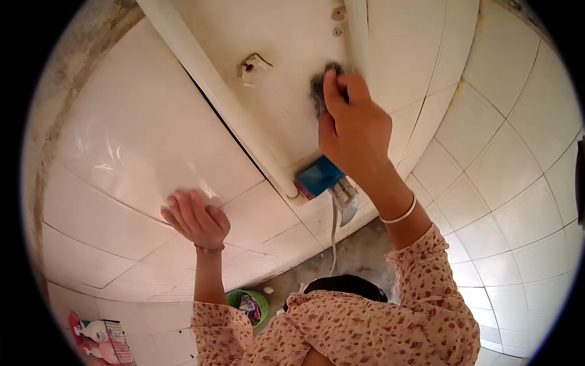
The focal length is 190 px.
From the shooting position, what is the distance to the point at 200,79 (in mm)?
121

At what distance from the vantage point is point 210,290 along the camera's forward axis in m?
0.294

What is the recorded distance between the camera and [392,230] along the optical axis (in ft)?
0.920

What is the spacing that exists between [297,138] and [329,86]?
0.100 m

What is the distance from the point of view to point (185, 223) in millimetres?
253

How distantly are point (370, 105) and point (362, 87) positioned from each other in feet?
0.077

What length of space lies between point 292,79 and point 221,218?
0.825 ft

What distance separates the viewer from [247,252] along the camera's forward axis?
0.588 metres

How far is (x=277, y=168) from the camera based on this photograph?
28.8cm

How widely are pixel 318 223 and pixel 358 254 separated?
2.774 feet

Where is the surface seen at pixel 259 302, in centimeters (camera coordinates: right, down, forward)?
(-31.9, 83.5, 109.3)

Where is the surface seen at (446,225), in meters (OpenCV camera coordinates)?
(0.710, 0.214, 0.737)

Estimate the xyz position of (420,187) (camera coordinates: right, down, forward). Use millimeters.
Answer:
(604, 25, 857)

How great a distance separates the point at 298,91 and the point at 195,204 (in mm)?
215

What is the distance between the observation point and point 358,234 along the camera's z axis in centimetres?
139.3

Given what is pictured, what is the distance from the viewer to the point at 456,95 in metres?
0.402

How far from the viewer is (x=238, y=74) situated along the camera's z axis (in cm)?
15.1
